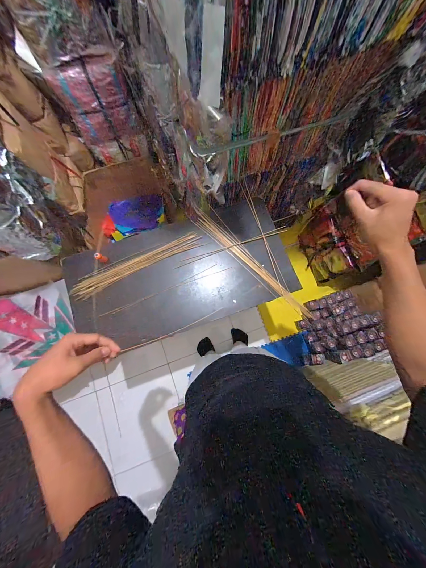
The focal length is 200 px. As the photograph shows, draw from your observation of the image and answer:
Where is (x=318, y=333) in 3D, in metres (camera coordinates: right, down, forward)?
(0.680, 0.321, 1.289)

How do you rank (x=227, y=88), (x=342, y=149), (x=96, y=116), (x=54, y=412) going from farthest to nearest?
(x=96, y=116)
(x=342, y=149)
(x=227, y=88)
(x=54, y=412)

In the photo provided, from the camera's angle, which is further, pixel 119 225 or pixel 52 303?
pixel 119 225

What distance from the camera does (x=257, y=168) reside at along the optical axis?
2.731 ft

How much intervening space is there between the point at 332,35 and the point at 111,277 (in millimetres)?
899

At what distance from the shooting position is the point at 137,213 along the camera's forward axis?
1.336 meters

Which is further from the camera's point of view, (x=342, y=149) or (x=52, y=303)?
(x=52, y=303)

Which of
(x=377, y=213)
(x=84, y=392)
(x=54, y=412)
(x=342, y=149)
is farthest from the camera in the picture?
(x=84, y=392)

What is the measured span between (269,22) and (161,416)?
1.692 meters

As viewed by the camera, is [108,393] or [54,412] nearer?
[54,412]

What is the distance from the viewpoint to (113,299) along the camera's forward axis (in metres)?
0.744

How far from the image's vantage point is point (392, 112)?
0.758 meters

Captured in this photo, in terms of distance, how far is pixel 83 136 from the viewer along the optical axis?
121.9cm

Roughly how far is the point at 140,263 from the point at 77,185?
927 mm

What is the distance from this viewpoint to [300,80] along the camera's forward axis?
1.791ft

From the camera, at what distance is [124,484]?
1.171m

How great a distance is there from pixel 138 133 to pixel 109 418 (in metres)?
1.816

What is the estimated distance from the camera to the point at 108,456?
117.9 centimetres

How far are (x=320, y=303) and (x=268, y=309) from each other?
343mm

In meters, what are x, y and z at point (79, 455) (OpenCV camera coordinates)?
(-0.216, 0.277, 0.325)

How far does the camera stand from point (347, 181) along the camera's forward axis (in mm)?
1035

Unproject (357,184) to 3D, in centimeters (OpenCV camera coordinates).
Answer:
(26.7, -18.3, 37.0)

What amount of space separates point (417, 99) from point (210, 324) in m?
1.384
